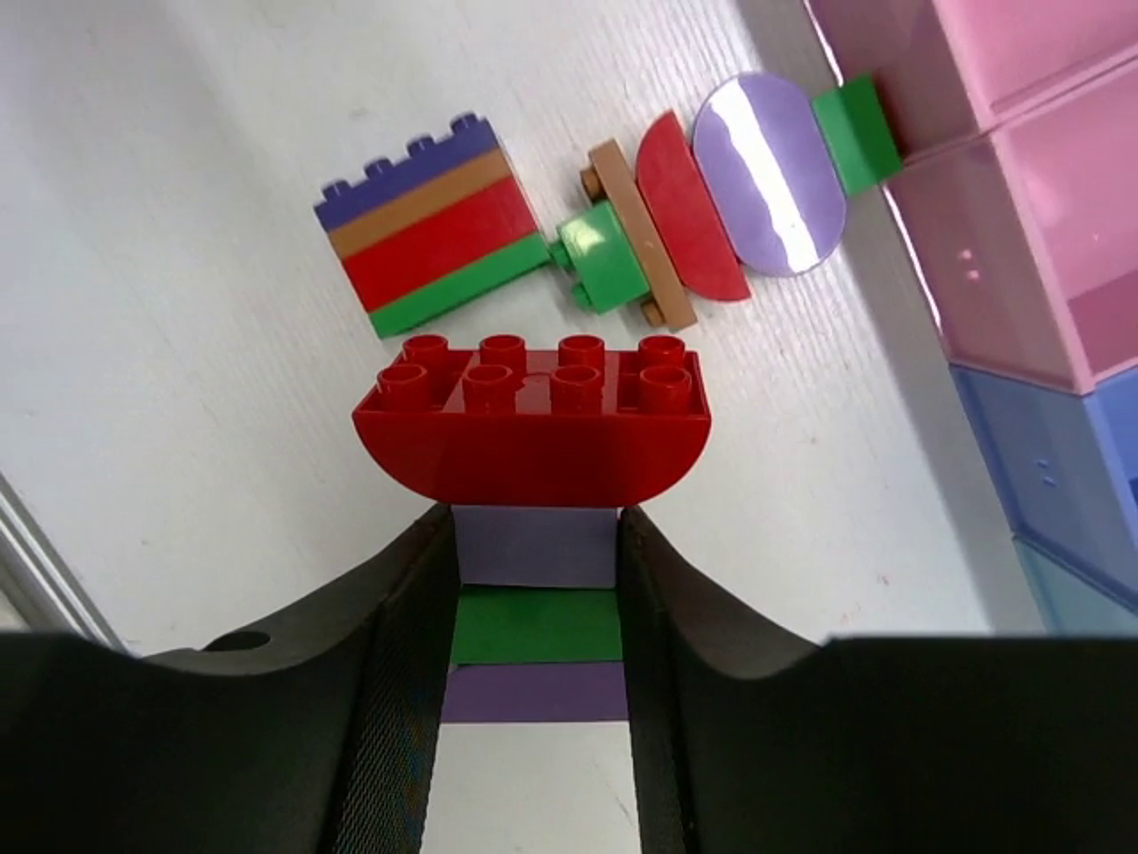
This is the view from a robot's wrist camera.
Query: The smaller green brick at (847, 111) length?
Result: 3.1 cm
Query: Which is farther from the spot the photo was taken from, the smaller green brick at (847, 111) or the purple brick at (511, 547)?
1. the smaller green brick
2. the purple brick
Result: 1. the smaller green brick
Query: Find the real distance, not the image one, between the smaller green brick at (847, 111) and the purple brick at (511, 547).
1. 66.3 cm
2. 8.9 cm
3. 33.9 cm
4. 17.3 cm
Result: 4. 17.3 cm
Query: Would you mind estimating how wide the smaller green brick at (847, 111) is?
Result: 1.9 cm
